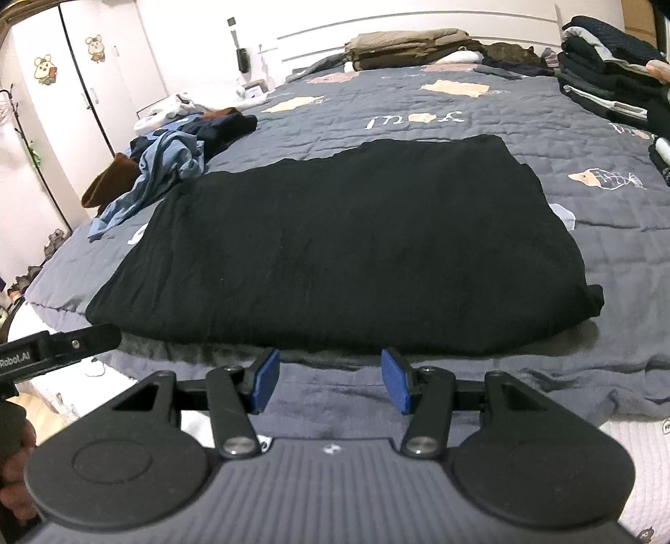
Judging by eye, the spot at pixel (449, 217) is 10.1 in from the camera.
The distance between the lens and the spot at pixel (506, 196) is 10.2 in.
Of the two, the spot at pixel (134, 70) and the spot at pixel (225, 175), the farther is the spot at pixel (134, 70).
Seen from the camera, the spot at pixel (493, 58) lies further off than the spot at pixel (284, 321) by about 32.9 in.
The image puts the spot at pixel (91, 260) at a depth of 17.5 in.
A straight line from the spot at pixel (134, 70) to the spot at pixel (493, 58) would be 97.3 in long.
